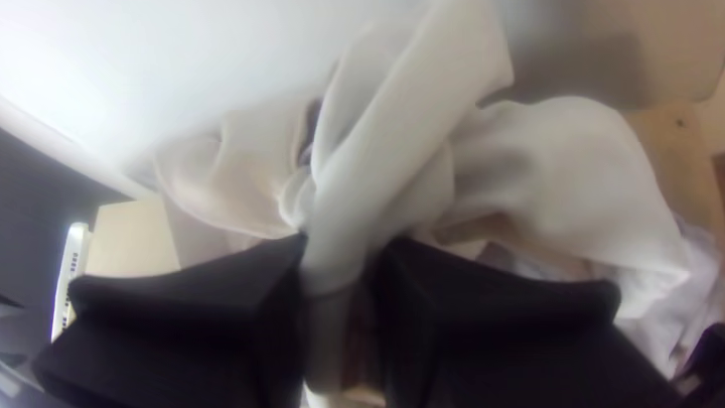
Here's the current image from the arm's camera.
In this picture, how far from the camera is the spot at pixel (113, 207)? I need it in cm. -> I'd estimate 71.5 centimeters.
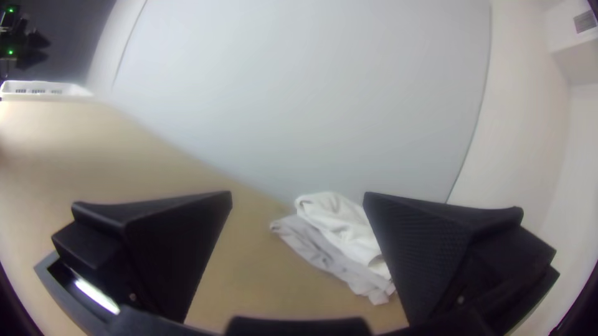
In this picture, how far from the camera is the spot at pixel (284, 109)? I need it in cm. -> I'd estimate 75.2 centimeters.
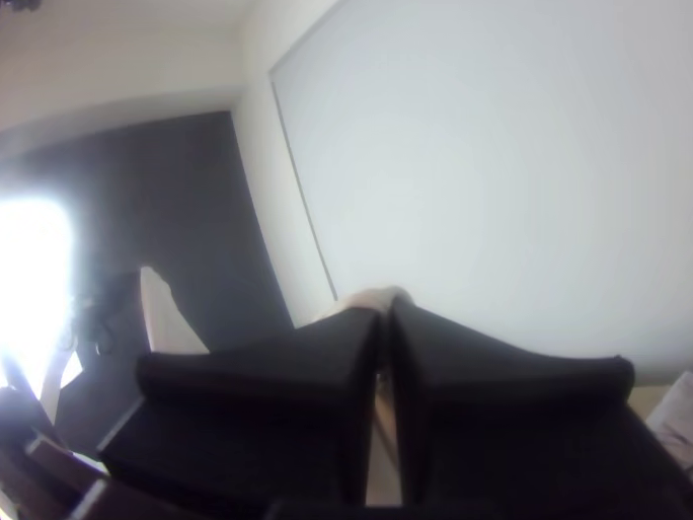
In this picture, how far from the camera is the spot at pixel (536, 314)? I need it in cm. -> I'd estimate 82.4 centimeters.
